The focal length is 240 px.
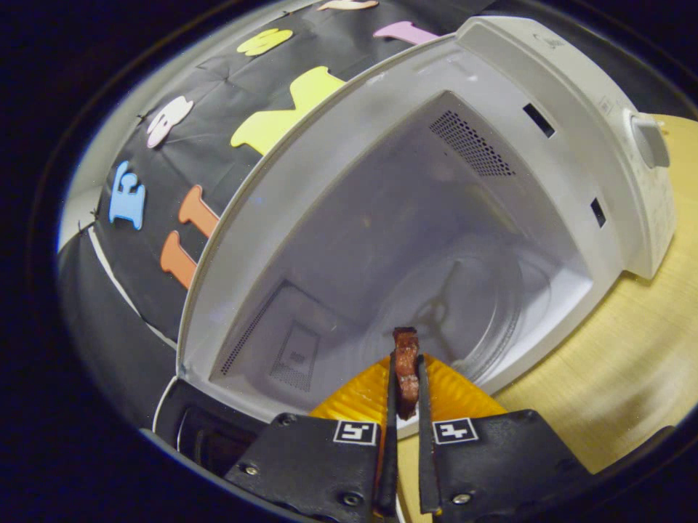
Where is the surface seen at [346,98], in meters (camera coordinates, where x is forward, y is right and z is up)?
(0.070, -0.006, 0.073)

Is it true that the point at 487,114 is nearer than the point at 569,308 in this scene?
Yes

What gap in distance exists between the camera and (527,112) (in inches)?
2.56

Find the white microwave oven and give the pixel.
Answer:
(512, 181)

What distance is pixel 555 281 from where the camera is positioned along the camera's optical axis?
144mm

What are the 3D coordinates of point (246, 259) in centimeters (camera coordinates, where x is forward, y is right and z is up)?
(10.0, -4.8, 0.1)

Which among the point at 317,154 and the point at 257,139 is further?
the point at 257,139

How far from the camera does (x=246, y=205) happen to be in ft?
0.29

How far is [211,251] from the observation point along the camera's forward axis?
98mm

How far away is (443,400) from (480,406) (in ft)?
0.06

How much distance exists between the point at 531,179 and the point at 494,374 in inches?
6.85

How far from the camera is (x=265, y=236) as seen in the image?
9.5cm

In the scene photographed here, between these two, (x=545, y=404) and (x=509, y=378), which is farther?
(x=509, y=378)

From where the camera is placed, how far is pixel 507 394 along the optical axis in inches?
5.69

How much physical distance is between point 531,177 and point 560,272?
12.2cm

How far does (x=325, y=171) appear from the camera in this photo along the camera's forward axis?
84mm

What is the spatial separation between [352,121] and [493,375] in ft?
0.72

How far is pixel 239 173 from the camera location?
20.95 inches
